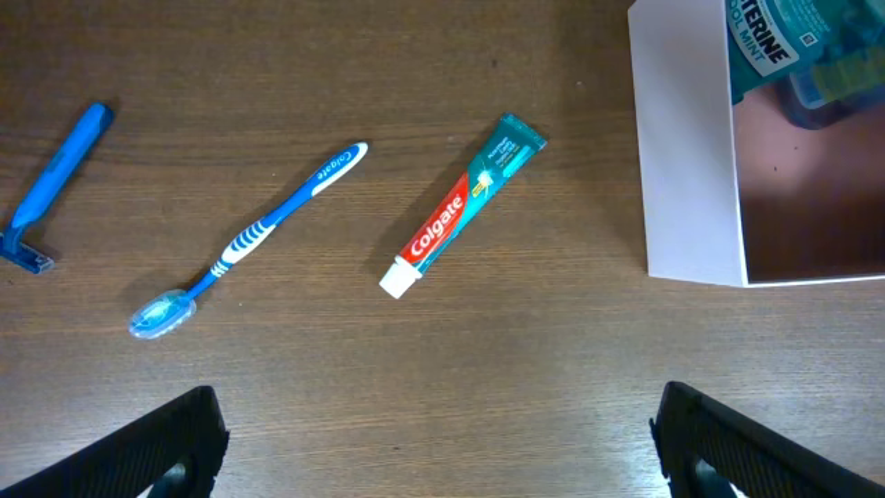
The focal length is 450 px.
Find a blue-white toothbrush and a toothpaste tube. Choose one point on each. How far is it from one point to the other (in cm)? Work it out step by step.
Blue-white toothbrush: at (168, 311), depth ≈ 28.0 cm
Toothpaste tube: at (515, 144), depth ≈ 29.9 cm
Offset in the image plane ≈ 24.6 cm
Depth offset = 29.9 - 28.0 = 1.9 cm
Distance = √(offset in the image plane² + depth offset²) = √(24.6² + 1.9²) = 24.7 cm
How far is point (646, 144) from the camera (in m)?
0.30
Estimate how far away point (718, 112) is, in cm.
23.0
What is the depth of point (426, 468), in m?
0.31
